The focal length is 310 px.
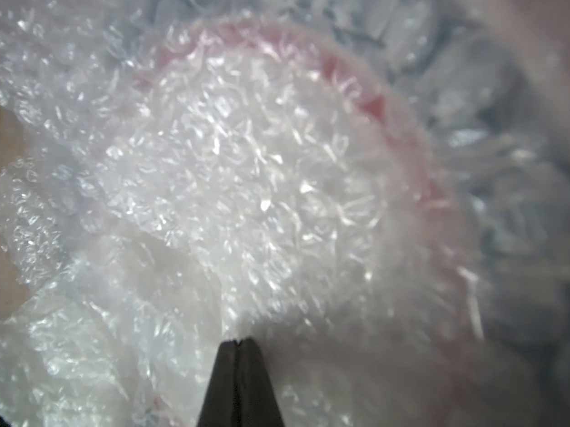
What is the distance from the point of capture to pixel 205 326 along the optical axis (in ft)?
0.346

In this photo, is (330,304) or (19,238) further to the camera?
(19,238)

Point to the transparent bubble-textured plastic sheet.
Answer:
[89, 124]

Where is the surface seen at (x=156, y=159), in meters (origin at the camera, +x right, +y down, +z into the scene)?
(-0.044, -0.017, 0.098)

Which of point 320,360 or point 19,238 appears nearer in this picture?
point 320,360

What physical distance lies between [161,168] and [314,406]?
0.275 feet

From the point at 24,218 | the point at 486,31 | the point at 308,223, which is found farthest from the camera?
the point at 24,218

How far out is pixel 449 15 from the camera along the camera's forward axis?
2.45 inches

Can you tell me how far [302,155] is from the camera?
7.7 cm

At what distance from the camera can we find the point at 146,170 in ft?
0.330

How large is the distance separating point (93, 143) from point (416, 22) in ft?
0.367

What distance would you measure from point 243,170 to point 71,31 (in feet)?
0.295

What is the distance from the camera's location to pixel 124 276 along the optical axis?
4.47 inches

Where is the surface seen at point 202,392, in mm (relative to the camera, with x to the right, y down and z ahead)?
(-30, 60, 110)

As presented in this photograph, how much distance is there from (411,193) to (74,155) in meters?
0.128

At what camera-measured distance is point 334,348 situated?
90 millimetres

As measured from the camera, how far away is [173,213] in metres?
0.100

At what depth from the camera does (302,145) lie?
0.252 ft
